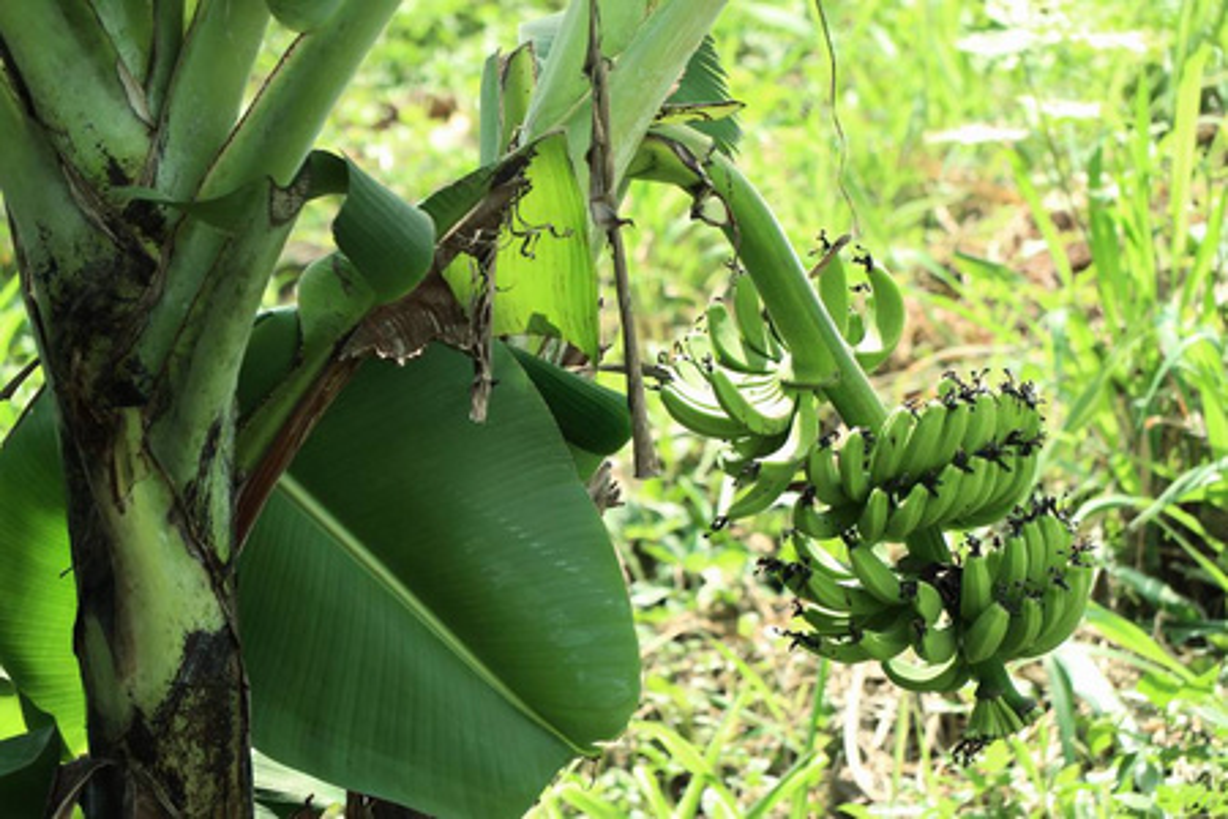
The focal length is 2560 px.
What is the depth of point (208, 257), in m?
2.374
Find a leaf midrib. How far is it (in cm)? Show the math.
Position in the image: (410, 601)
Endpoints: (282, 479), (588, 754)
Apparent size = sqrt((588 - 282)**2 + (754 - 479)**2) = 411 px
True size ~ 42.6 cm
Depth = focal length * true size / apparent size = 2560 * 42.6 / 411 = 265.3 cm
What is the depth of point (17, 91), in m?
2.365
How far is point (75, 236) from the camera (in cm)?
233.9
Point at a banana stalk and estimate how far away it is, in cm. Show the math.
Position in the image: (776, 279)
Endpoints: (667, 126), (945, 558)
Apparent size = sqrt((945 - 667)**2 + (558 - 126)**2) = 514 px
True size ~ 53.5 cm
Depth = focal length * true size / apparent size = 2560 * 53.5 / 514 = 266.5 cm
